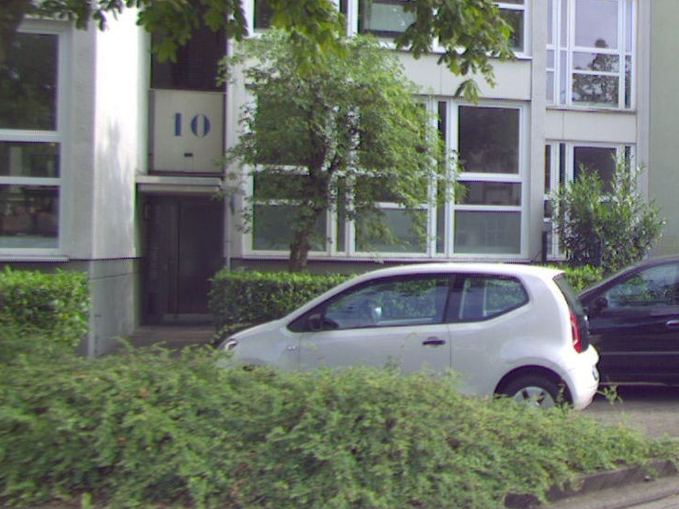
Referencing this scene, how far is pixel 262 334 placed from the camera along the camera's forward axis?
8.26 meters

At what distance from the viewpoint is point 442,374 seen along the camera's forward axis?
6.37 meters

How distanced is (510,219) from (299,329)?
9.71 metres

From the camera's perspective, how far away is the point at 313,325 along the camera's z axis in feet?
26.3

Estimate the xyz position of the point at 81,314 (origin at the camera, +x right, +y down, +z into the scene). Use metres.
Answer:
(-3.04, 0.70, 12.10)

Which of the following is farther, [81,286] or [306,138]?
[306,138]

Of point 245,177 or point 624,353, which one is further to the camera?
point 245,177

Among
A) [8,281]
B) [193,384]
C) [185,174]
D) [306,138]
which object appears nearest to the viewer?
[193,384]

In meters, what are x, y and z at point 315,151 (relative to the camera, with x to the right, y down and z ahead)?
(-0.33, -1.53, 14.54)

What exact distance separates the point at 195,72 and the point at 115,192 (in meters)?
10.7

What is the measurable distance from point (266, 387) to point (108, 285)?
7.95 meters

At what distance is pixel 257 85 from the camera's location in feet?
47.2

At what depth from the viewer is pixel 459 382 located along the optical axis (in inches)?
303

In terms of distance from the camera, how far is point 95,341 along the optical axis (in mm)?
13037

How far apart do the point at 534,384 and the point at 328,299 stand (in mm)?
1903

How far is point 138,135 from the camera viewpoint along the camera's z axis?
53.9ft

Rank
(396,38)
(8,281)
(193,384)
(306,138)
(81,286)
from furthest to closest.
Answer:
(306,138), (81,286), (8,281), (396,38), (193,384)

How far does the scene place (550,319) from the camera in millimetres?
7554

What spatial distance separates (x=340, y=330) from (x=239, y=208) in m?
8.93

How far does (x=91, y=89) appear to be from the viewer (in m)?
12.8

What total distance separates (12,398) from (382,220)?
28.9 ft

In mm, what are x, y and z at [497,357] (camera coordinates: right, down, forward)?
(1313, 828, 7594)

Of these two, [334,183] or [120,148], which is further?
[334,183]
